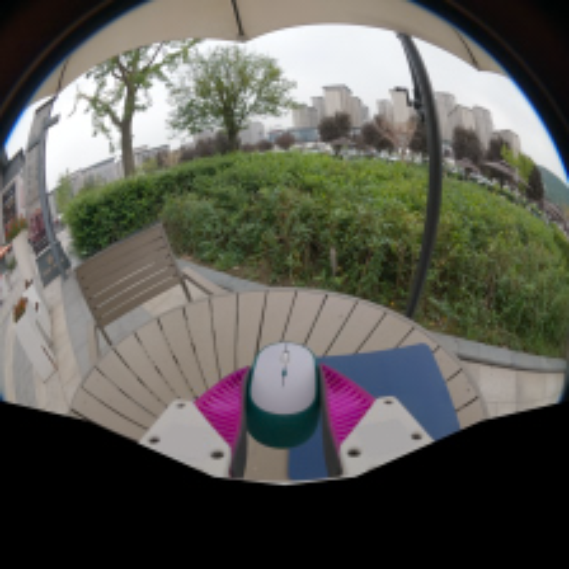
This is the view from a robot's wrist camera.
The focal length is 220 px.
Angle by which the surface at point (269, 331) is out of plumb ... 90°
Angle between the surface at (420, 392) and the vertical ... 89°
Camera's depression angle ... 34°
